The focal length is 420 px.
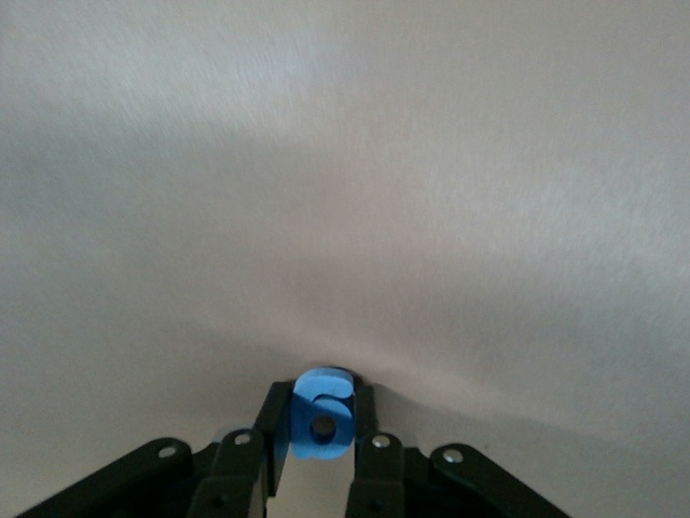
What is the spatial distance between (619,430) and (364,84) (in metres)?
0.16

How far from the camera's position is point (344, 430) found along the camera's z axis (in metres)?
0.15

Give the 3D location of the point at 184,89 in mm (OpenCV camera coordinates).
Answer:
(-58, -62, 148)

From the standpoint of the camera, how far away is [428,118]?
0.14 meters

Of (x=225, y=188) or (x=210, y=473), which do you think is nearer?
(x=210, y=473)

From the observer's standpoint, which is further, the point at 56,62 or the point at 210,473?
the point at 56,62

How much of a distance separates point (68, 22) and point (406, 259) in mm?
147

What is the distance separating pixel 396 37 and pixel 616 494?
19.0 cm

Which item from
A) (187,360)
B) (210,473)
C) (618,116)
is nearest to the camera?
(210,473)

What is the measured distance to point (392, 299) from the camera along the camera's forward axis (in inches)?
6.11

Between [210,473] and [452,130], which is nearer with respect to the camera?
[210,473]

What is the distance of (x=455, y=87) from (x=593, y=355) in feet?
0.36

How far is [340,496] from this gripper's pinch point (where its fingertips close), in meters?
0.03

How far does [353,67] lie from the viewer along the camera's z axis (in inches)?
5.66

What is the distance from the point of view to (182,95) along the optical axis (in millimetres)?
148

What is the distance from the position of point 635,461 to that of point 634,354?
0.04 metres

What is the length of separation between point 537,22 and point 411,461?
0.477 ft

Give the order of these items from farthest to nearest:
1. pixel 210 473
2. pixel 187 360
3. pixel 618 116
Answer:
pixel 187 360
pixel 618 116
pixel 210 473

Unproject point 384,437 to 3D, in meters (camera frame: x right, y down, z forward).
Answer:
(0.010, 0.050, 0.119)

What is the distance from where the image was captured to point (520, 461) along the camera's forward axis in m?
0.16

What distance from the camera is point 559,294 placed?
0.15m

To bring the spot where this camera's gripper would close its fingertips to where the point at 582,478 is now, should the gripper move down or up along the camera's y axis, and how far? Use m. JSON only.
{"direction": "down", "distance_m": 0.022}

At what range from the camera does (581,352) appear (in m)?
0.15

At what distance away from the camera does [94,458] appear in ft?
0.56

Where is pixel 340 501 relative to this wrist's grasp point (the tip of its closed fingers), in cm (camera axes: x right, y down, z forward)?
(0.7, 3.4, 0.4)

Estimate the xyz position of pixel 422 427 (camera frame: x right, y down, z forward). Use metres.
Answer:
(0.029, 0.064, 0.162)

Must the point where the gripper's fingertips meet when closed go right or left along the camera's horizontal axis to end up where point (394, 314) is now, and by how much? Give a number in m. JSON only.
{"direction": "right", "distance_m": 0.027}
